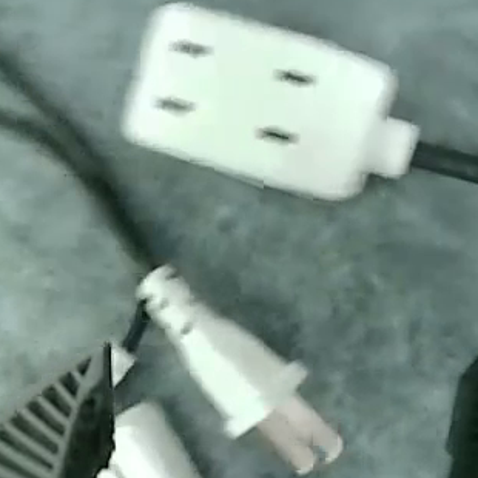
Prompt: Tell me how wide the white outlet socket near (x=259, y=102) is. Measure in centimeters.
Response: Approximately 3.0cm

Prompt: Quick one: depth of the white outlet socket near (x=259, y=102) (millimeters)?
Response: Approximately 139mm

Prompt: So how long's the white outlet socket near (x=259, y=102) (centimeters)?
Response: Approximately 5.9cm

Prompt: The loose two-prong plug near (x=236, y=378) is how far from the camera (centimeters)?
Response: Approximately 14.0cm

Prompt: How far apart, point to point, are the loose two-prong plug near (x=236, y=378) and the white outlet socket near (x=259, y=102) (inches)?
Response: Approximately 2.2in

